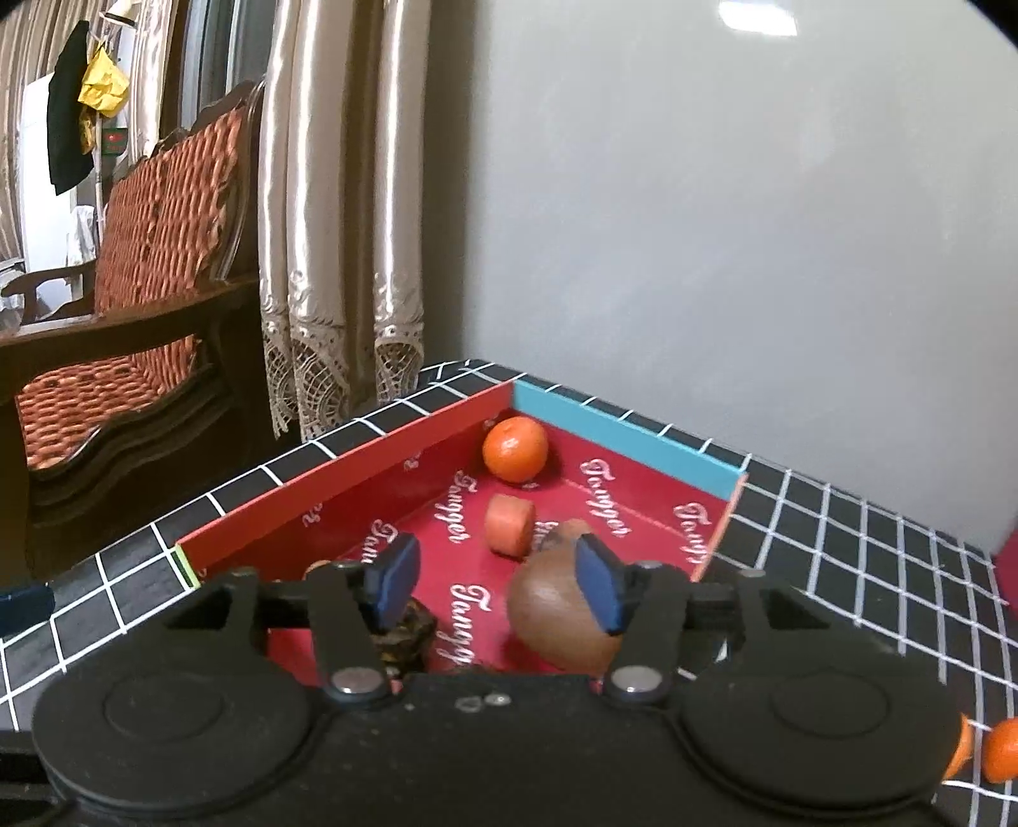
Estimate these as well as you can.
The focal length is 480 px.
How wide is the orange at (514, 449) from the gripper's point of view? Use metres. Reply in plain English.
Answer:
Just about 0.044 metres.
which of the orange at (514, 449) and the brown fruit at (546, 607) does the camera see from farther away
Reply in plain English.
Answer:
It would be the orange.
